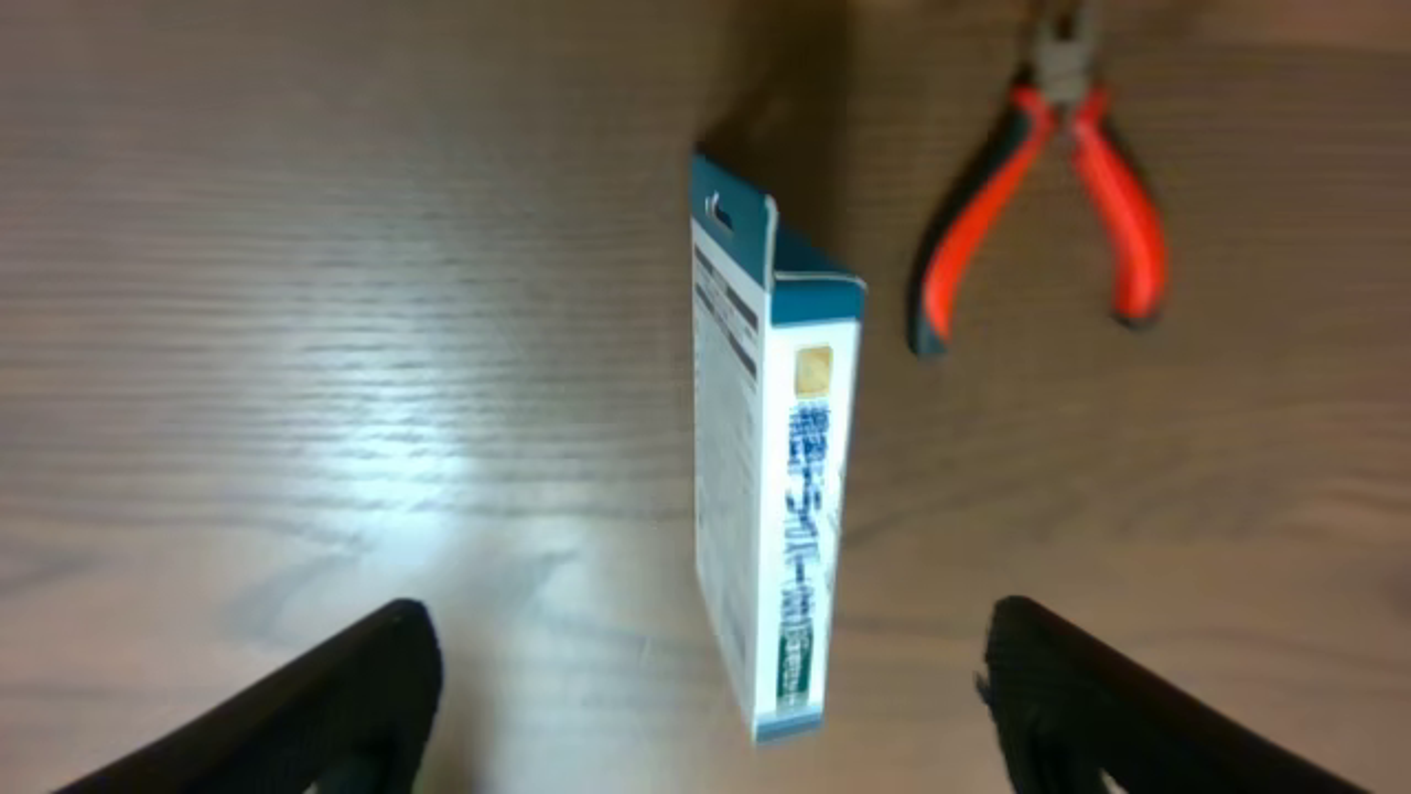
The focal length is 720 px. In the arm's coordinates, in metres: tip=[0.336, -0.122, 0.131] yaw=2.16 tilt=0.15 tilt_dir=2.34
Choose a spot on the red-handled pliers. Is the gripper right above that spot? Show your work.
Red-handled pliers: pixel (1054, 98)
Spot straight below the gripper: (637, 329)
Error right in the picture ≈ 0.118 m
Error up in the picture ≈ 0.068 m
Picture right, in the arm's axes = (cos(yaw), sin(yaw)) = (cos(2.16), sin(2.16)) = (-0.556, 0.831)
Picture up, in the arm's axes = (-sin(yaw), cos(yaw)) = (-0.831, -0.556)
Move = error right · picture right + error up · picture up = 0.118 · (-0.556, 0.831) + 0.068 · (-0.831, -0.556) = (-0.122, 0.060) m
Goal = tip + move = (0.336, -0.122) + (-0.122, 0.060) = (0.214, -0.062) m
Distance to move = √((-0.122)² + 0.060²) = 0.136 m
Lined up (within 0.02 m)? 0.136 ≥ 0.02, so no
